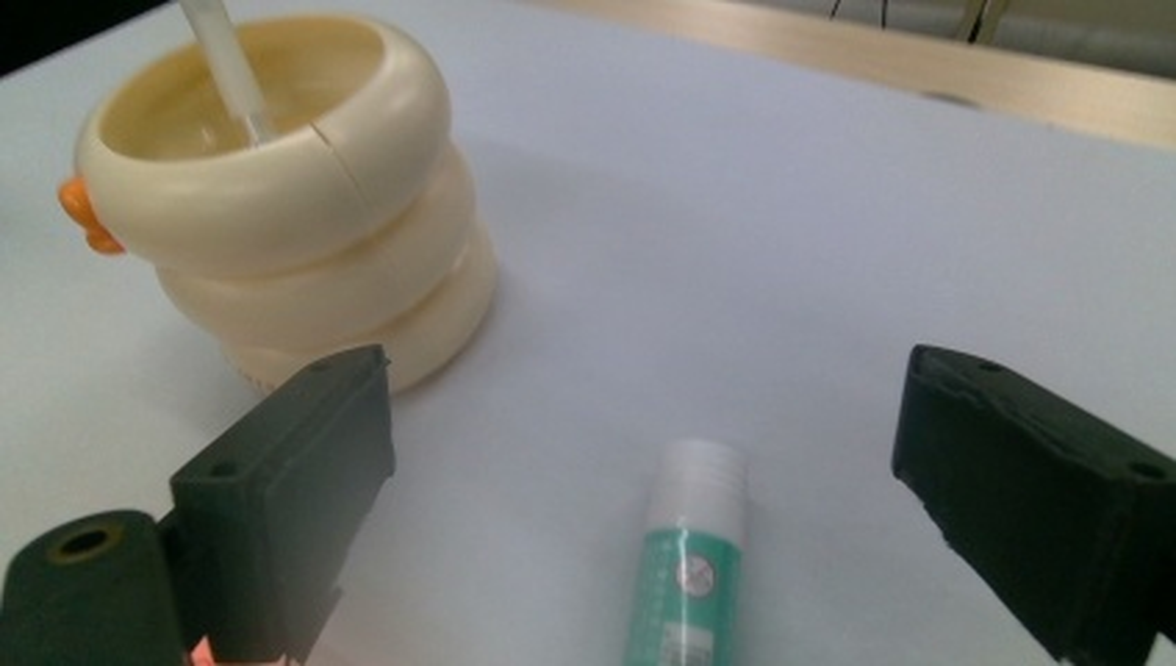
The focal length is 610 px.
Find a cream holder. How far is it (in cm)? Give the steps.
Location: (312, 240)
Edges: (148, 257), (465, 165)
Apparent size = sqrt((465 - 148)^2 + (257 - 165)^2) = 330 px
True size: about 9.0 cm
Depth = focal length * true size / apparent size = 610 * 9.0 / 330 = 16.6 cm
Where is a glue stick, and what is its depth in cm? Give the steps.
Location: (697, 534)
Edges: (645, 550), (739, 561)
Apparent size = sqrt((739 - 645)^2 + (561 - 550)^2) = 95 px
True size: about 2.3 cm
Depth = focal length * true size / apparent size = 610 * 2.3 / 95 = 14.8 cm
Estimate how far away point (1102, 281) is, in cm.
21.5
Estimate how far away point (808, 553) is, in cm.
16.7
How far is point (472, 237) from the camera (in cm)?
21.4
